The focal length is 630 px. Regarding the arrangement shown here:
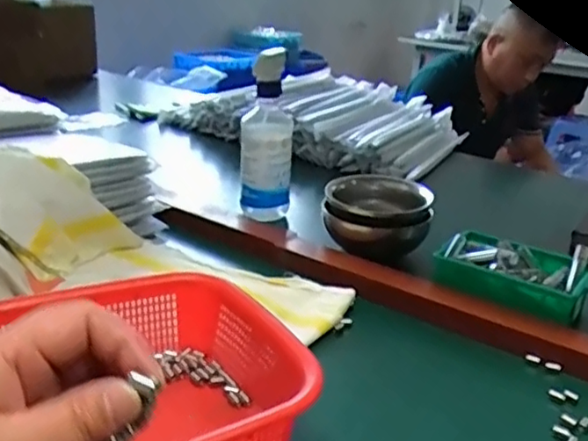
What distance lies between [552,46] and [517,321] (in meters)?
1.381

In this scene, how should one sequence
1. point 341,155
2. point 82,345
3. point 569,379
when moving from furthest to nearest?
point 341,155
point 569,379
point 82,345

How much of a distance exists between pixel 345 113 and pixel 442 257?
58.9 centimetres

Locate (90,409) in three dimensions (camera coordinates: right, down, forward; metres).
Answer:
(-0.073, 0.068, 0.226)

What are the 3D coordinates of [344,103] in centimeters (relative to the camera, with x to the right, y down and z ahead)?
(9.9, -23.1, 124.0)

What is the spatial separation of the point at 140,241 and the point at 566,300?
482mm

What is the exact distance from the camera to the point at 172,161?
128.6 centimetres

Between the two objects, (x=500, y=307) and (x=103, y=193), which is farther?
(x=103, y=193)

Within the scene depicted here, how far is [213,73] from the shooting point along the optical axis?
269.2 centimetres

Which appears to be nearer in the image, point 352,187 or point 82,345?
point 82,345

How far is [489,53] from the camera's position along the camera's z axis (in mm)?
1793

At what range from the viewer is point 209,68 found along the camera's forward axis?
2678 millimetres

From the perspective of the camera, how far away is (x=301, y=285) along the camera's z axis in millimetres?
668

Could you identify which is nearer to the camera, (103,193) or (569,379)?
(569,379)

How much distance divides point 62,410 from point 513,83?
1.816 metres

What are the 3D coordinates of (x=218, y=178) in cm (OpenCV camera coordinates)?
(-14.7, -8.1, 122.8)

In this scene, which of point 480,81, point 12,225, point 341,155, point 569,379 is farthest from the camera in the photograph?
point 480,81

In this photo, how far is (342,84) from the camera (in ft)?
4.533

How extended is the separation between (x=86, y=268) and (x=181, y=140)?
63.3 centimetres

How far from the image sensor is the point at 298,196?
3.730ft

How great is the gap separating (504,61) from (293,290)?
1.365 m

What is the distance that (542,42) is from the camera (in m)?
1.768

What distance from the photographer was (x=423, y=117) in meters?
1.246
